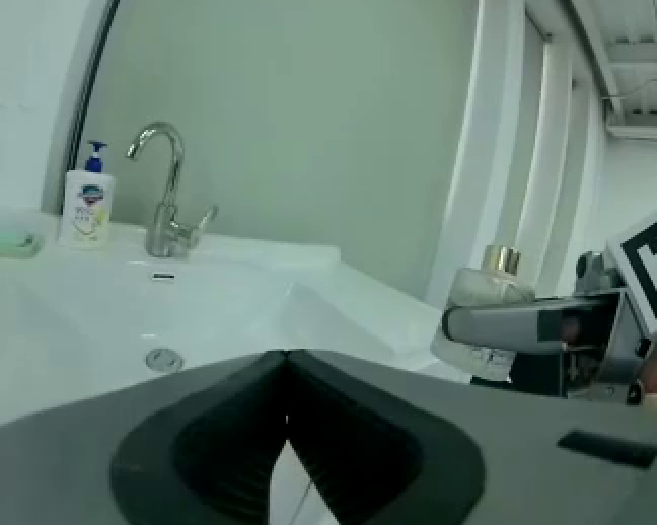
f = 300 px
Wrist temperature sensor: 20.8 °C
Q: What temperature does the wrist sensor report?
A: The wrist sensor reports 20.8 °C.
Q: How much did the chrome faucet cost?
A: The photo can't show what the faucet cost.
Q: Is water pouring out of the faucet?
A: No, no water is coming out of the faucet.
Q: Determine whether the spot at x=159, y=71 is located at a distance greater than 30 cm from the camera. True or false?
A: True.
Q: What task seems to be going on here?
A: Possibly handling a bottle at a sink
